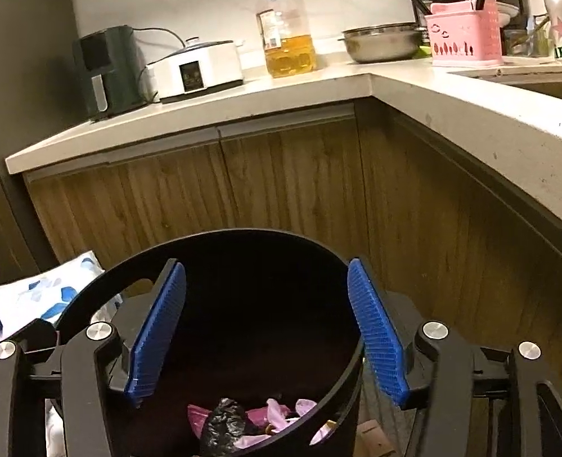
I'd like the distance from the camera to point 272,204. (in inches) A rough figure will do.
30 inches
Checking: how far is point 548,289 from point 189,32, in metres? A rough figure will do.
1.26 metres
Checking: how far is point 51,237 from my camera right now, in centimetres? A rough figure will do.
85 centimetres
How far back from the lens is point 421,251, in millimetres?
591 millimetres
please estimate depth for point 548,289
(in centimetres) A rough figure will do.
21 centimetres
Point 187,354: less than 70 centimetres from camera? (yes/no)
yes
